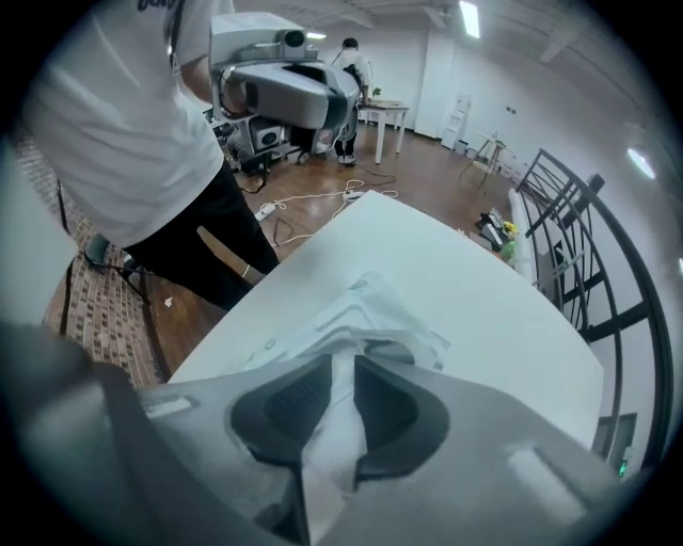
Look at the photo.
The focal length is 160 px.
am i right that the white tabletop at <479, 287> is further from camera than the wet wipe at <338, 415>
Yes
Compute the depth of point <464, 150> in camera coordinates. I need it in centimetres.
250.5 centimetres
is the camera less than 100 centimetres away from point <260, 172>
No
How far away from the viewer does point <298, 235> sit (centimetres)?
129.1 centimetres
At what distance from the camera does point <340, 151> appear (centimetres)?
181.9 centimetres
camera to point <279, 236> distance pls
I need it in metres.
1.288 metres
